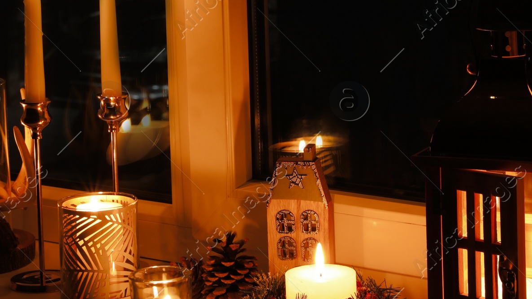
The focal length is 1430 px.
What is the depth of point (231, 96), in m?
1.479
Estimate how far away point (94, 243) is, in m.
1.374
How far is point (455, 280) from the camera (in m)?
1.207
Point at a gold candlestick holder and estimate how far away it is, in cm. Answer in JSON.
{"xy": [39, 274], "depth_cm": 144.7}
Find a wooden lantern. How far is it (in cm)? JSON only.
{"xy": [497, 233], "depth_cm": 118.6}
